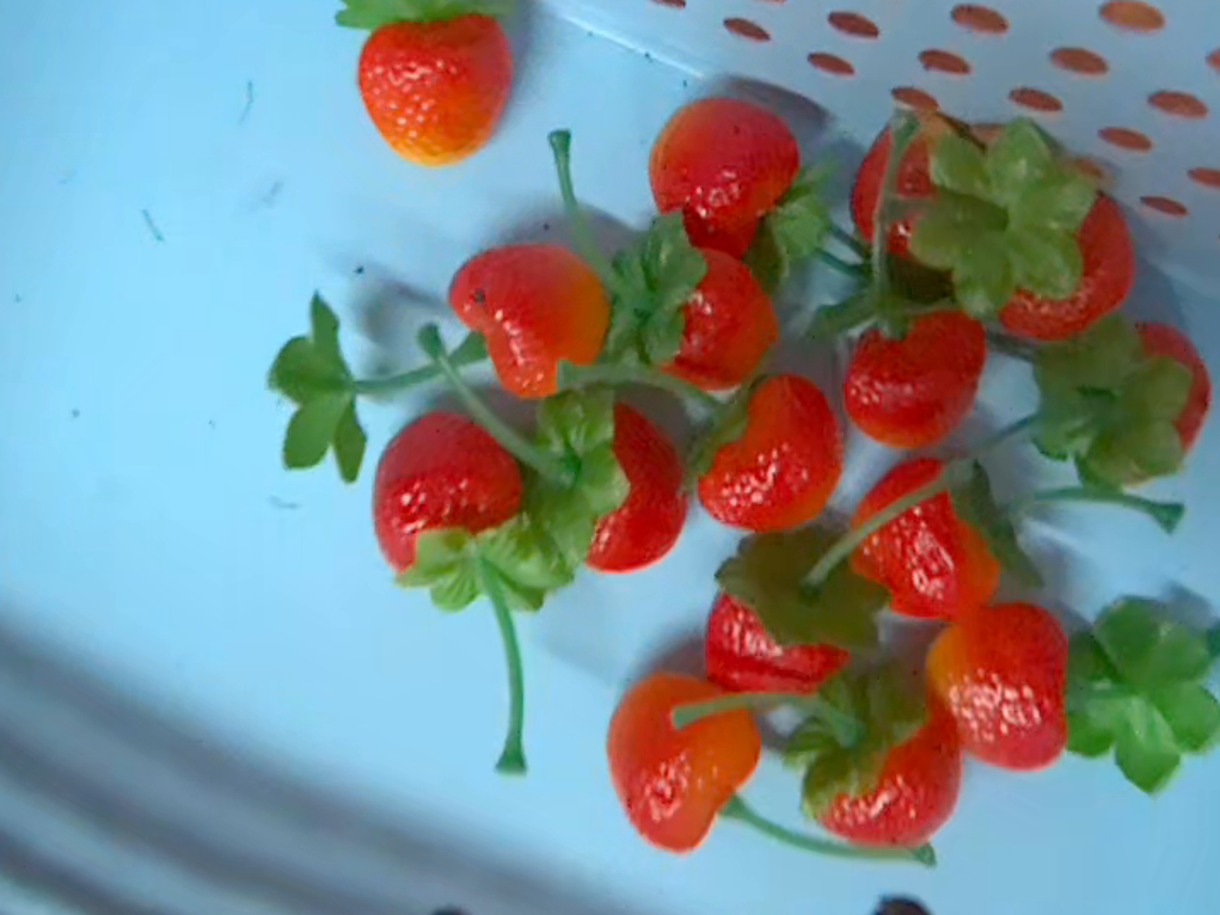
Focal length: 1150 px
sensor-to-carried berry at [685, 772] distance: 18.3 centimetres.
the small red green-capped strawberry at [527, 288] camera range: 18.7 centimetres.
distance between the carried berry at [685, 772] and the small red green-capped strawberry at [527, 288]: 7.7 centimetres.
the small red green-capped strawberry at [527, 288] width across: 2.1 centimetres.
